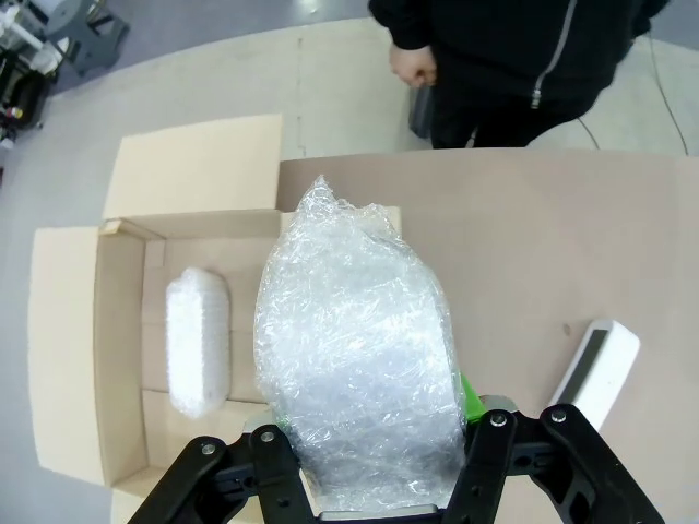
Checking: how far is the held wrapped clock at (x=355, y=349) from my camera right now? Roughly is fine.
The held wrapped clock at (x=355, y=349) appears at a camera distance of 9 cm.

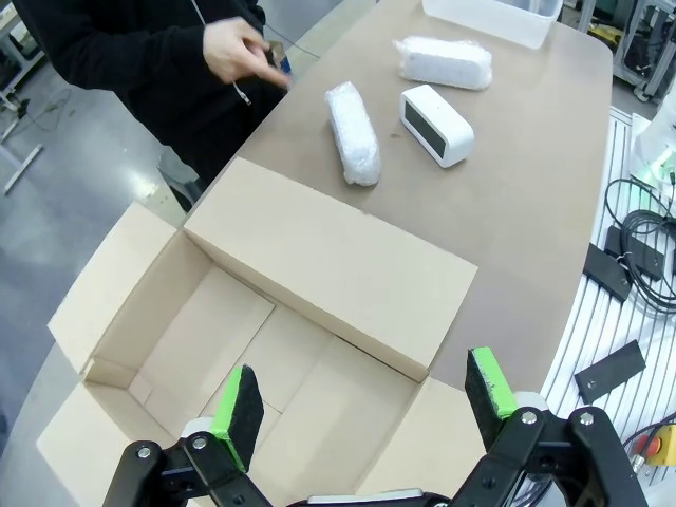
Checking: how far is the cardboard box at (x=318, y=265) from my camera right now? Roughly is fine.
The cardboard box at (x=318, y=265) appears at a camera distance of 42 cm.

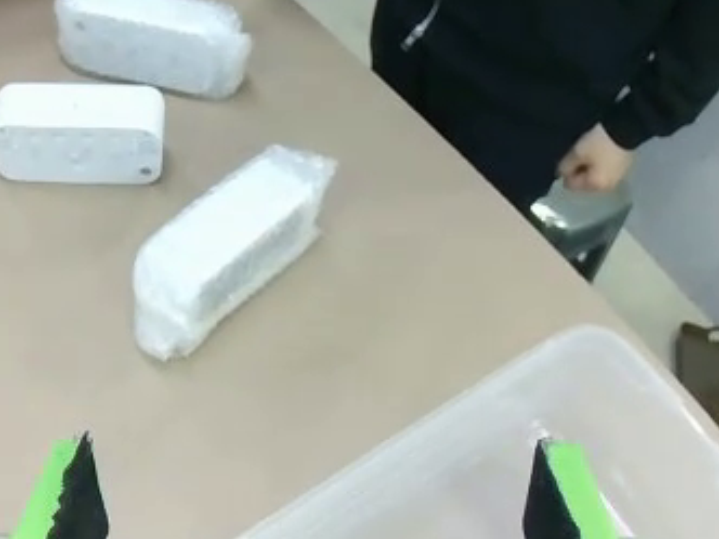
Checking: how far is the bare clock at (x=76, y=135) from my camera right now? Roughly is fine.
The bare clock at (x=76, y=135) appears at a camera distance of 56 cm.

